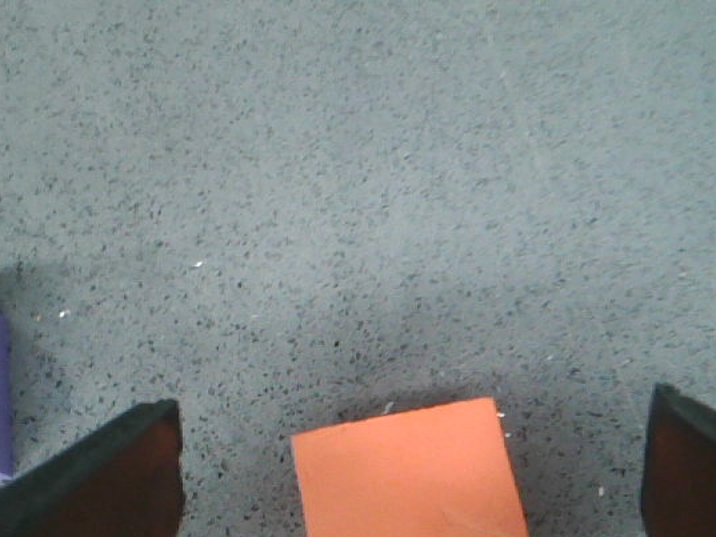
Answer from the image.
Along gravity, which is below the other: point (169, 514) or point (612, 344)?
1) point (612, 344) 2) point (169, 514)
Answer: 1
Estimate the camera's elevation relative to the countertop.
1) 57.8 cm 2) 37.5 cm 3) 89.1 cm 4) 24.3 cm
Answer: 4
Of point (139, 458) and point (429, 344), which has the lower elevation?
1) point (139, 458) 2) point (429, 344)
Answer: 2
